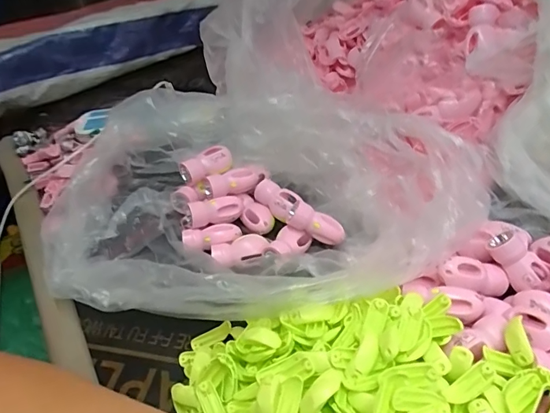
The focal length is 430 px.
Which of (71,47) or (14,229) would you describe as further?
(14,229)

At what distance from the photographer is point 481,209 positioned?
400 mm

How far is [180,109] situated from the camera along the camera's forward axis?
536mm

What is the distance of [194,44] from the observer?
0.919 metres

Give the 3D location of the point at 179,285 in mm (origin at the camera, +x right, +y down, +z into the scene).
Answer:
(-87, 72, 388)

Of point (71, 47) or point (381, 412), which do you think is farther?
point (71, 47)

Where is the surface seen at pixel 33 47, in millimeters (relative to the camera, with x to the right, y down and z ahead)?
(-401, -265, 711)

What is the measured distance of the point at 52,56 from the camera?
2.445ft

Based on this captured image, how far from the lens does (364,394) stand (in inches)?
12.37

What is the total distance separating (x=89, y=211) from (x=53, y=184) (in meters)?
0.157

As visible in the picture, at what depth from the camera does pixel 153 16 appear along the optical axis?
2.722ft

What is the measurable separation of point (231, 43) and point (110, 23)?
35.7 centimetres

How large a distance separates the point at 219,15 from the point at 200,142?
0.180 m

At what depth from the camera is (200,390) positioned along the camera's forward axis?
350mm

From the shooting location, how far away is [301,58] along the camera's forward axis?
1.833 ft

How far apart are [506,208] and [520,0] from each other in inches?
10.02

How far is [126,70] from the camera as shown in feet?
2.800

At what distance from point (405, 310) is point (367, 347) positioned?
47 millimetres

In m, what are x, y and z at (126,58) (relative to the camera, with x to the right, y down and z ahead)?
(-0.289, -0.288, 0.832)

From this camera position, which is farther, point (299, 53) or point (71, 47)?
point (71, 47)

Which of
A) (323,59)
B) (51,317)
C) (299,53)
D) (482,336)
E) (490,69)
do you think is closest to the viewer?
(482,336)

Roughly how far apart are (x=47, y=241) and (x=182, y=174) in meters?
0.164

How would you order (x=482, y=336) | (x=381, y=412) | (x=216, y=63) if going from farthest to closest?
(x=216, y=63)
(x=482, y=336)
(x=381, y=412)
